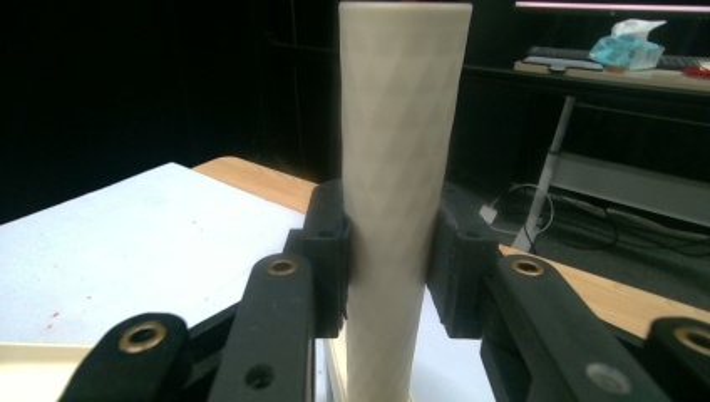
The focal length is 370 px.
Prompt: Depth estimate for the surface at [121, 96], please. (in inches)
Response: 38.5

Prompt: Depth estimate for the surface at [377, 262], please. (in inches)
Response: 3.4

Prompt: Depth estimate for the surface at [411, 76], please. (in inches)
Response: 2.7

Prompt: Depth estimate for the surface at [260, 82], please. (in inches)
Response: 52.2

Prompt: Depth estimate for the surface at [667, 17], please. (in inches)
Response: 42.9

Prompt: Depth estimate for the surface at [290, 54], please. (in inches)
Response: 48.6

